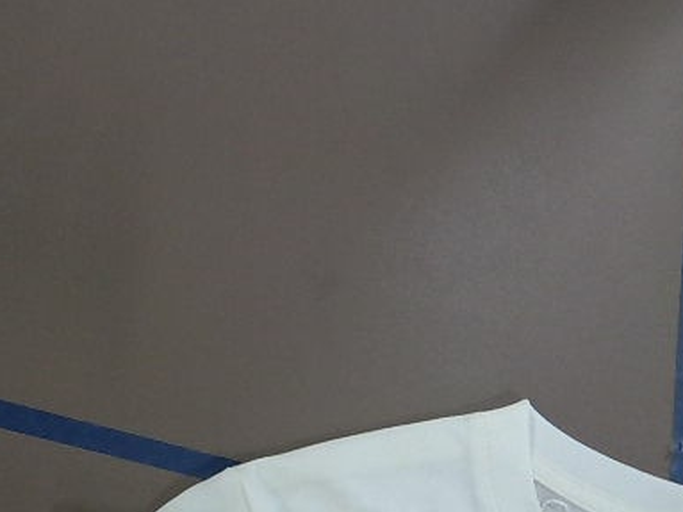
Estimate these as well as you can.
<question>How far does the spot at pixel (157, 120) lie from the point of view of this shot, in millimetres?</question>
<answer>Somewhere near 354 mm.</answer>
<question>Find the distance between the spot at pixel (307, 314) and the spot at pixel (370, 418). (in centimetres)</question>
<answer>approx 5.0 cm</answer>
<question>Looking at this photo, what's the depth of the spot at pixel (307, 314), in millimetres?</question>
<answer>Approximately 347 mm.</answer>
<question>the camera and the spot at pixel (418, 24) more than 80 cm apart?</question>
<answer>no</answer>
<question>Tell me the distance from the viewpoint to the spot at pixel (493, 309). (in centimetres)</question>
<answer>About 37.5 cm.</answer>
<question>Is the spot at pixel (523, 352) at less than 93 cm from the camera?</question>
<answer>yes</answer>
